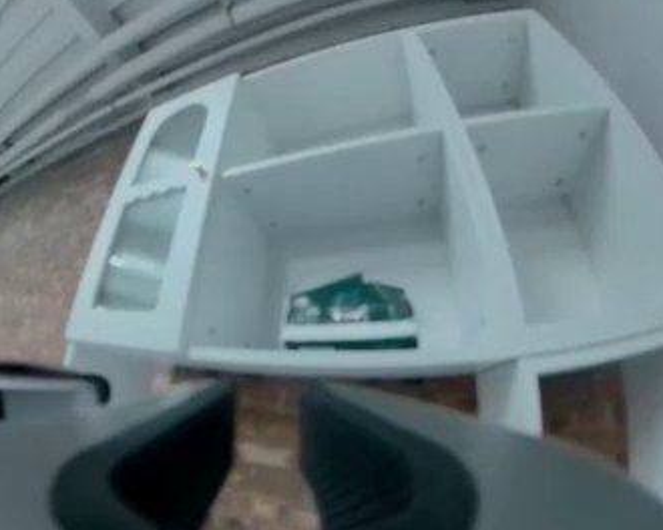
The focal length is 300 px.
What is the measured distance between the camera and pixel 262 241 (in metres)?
0.669

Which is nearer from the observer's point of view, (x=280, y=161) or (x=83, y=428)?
(x=83, y=428)

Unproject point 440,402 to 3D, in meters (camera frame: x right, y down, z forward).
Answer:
(0.215, 0.262, 0.570)

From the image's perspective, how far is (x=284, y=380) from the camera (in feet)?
2.128

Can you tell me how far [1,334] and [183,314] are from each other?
5.024 ft

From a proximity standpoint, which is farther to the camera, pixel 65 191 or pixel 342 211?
pixel 65 191

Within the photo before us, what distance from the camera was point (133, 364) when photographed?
580 mm

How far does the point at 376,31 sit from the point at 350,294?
1238mm

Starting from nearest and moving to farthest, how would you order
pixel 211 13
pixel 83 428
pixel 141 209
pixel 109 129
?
pixel 83 428 < pixel 141 209 < pixel 211 13 < pixel 109 129

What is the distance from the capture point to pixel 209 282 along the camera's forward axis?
1.498ft

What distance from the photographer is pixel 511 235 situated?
23.06 inches

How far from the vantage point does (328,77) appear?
0.643 meters

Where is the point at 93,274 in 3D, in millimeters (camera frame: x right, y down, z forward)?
(-456, 27, 474)

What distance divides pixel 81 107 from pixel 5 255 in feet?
3.593

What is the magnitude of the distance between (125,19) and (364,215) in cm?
175.9

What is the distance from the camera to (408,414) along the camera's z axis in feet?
0.281

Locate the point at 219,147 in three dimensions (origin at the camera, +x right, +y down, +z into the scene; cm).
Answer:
(-20.5, -22.3, 51.8)

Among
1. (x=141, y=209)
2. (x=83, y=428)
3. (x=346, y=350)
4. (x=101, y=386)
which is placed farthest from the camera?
(x=141, y=209)

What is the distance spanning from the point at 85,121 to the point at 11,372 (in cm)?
183.3

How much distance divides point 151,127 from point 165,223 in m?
0.359

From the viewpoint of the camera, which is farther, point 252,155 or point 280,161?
point 252,155

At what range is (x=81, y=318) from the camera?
1.434 ft

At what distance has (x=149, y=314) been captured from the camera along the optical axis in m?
0.403
